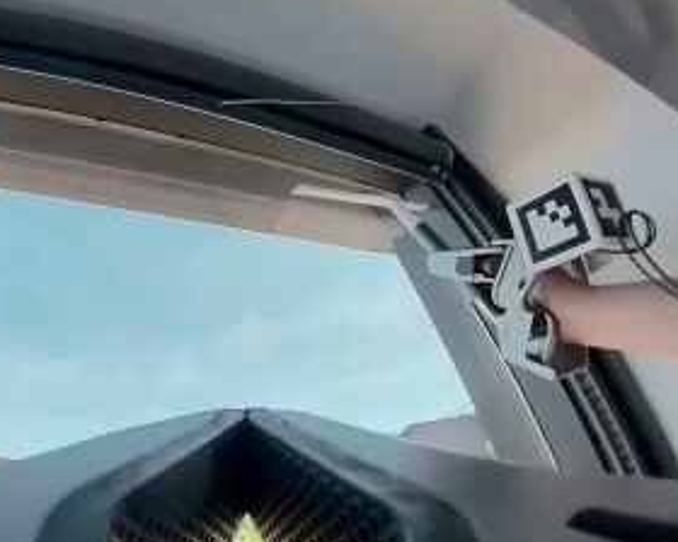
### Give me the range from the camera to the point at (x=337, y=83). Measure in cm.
53.5 centimeters from the camera.

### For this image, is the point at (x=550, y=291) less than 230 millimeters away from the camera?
No.

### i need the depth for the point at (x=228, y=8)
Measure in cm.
Around 38.5 centimeters.

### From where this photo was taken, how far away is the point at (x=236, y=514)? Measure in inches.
That's 3.9 inches.

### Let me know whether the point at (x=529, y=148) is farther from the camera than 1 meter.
No.

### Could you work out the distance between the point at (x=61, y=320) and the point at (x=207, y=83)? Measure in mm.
Best guess: 331 millimeters.

